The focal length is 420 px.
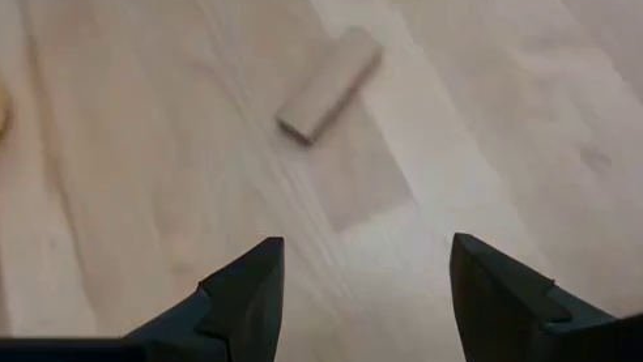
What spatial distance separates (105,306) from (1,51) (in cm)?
20.1

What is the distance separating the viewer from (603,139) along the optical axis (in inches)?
9.31

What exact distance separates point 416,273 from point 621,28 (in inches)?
7.69

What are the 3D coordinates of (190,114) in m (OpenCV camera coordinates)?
(-0.082, -0.042, 0.261)

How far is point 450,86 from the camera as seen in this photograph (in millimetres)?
254

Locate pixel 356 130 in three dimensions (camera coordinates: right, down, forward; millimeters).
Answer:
(20, -30, 250)

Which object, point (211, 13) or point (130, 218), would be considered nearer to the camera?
point (130, 218)

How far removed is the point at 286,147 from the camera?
0.818ft

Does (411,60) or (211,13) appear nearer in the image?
(411,60)

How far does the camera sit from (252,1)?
0.284m

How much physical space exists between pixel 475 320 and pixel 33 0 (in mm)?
361

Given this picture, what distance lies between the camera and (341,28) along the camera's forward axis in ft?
0.893

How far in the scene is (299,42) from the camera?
0.890 feet

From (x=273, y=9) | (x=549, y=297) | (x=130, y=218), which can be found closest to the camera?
(x=549, y=297)

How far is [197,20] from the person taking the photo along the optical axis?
28.3cm

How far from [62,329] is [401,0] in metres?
0.283

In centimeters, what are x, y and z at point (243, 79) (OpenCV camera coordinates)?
(-4.9, -6.5, 26.6)

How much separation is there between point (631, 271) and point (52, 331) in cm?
30.6

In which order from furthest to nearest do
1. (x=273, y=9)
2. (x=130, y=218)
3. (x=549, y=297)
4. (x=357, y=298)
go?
(x=273, y=9) → (x=130, y=218) → (x=357, y=298) → (x=549, y=297)

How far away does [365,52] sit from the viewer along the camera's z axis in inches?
9.81

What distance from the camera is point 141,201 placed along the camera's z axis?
24.6 cm

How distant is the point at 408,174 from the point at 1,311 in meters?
0.242

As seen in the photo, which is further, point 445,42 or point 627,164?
point 445,42
